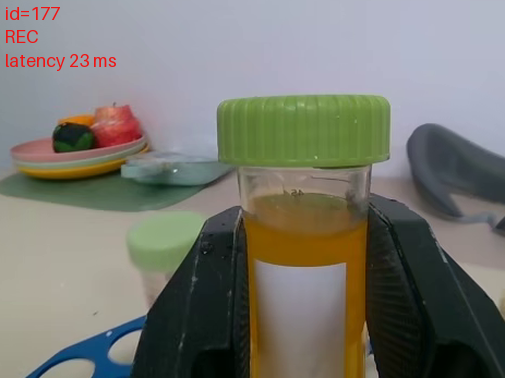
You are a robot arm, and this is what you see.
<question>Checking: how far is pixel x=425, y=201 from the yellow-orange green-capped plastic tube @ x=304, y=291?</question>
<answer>about 43.7 centimeters</answer>
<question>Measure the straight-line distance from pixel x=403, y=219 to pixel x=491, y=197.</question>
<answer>about 44.7 centimeters</answer>
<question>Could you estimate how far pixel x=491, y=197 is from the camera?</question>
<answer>about 46.1 centimeters</answer>
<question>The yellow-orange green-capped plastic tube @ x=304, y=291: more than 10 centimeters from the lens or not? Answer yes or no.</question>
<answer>no</answer>
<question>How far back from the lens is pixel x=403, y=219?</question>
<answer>about 7.8 centimeters</answer>
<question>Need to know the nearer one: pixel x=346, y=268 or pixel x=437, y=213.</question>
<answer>pixel x=346, y=268</answer>
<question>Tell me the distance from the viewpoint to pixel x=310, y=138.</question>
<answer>about 7.0 centimeters</answer>
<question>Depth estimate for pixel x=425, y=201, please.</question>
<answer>about 47.5 centimeters</answer>
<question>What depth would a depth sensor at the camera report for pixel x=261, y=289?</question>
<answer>about 8.2 centimeters</answer>
